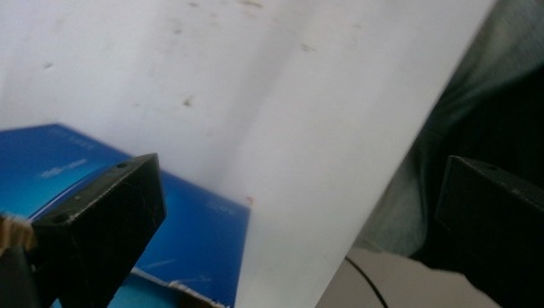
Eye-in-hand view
Using depth, how far is point (x=264, y=289) from point (x=438, y=60)? (Unit: centimeters) Answer in JSON. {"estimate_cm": 35.3}
How far away from the viewer does point (x=420, y=243) sit? (Unit: centimeters) Answer in JSON. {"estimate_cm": 45.2}
Check whether the distance from the camera to point (x=308, y=234) is below 15 centimetres. Answer in JSON. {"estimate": false}
quick check: point (x=438, y=60) or point (x=264, y=289) closer to cam? Answer in JSON. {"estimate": "point (x=438, y=60)"}
Which is farther from the spot the photo was taken from, point (x=39, y=185) or point (x=118, y=141)? Answer in JSON. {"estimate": "point (x=118, y=141)"}
